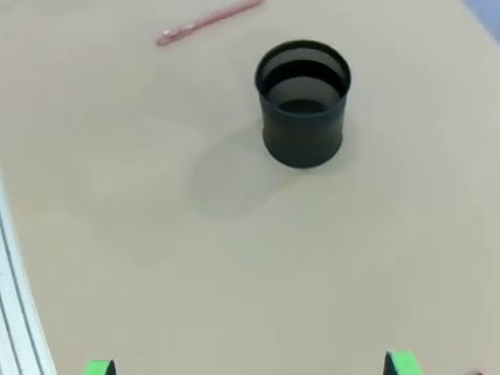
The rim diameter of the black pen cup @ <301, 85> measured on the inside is 8 centimetres.
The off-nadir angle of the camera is 24 degrees.
